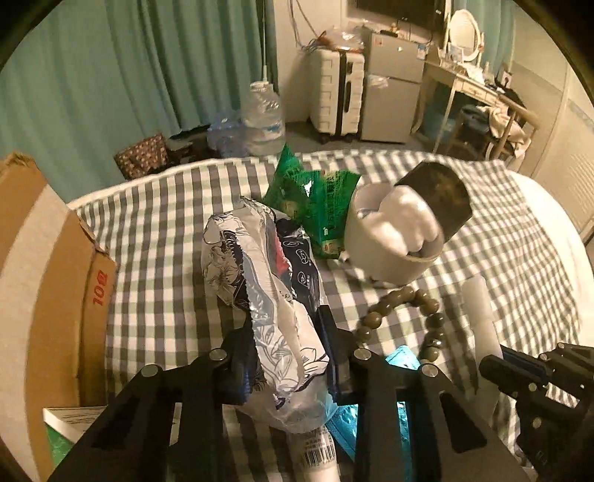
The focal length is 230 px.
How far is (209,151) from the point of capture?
1.27 meters

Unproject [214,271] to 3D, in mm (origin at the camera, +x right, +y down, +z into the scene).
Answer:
(-43, 10, 127)

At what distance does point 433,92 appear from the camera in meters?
1.20

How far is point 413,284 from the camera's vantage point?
159 mm

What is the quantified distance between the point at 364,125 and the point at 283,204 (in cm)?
147.0

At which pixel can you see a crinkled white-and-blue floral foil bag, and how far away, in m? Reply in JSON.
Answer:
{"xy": [260, 282], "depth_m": 0.086}

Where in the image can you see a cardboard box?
[56,260]

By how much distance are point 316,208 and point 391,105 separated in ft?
4.93

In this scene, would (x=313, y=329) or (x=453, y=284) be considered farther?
(x=453, y=284)

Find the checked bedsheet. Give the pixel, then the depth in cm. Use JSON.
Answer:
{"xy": [156, 237], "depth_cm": 18.8}

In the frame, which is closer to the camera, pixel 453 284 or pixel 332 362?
pixel 332 362

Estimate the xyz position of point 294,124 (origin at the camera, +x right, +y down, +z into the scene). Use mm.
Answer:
(55, -997, 1557)

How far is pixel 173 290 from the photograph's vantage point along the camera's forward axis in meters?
0.16

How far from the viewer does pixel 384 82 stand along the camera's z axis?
100.1cm

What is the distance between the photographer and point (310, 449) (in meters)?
0.10

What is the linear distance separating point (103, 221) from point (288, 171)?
224 millimetres

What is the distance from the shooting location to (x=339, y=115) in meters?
1.22

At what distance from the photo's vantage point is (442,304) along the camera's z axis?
148 millimetres
